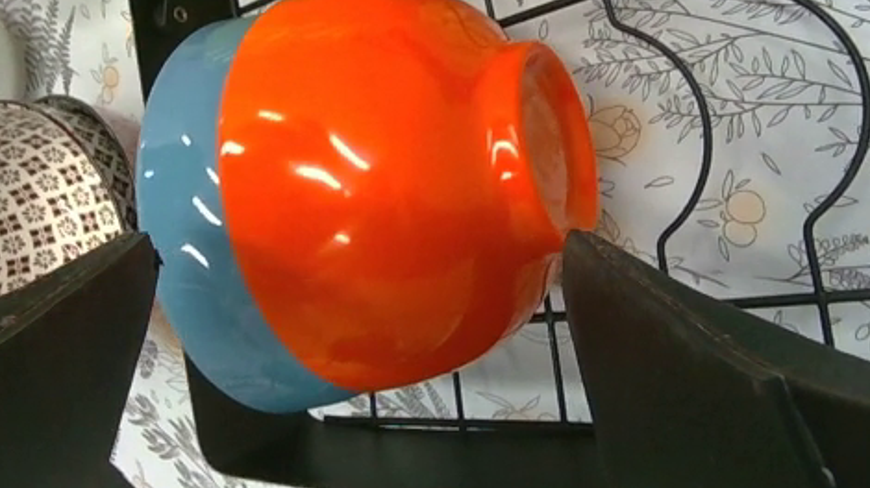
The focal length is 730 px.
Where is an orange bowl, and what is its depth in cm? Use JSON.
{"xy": [410, 169], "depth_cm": 15.0}
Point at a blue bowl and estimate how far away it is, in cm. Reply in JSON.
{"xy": [208, 304], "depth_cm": 16.6}
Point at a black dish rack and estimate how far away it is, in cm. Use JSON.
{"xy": [554, 464], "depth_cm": 19.3}
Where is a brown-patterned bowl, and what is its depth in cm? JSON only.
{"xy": [26, 196], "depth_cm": 34.1}
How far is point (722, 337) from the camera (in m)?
0.089
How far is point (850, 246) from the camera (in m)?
0.190
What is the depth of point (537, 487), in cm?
18.1
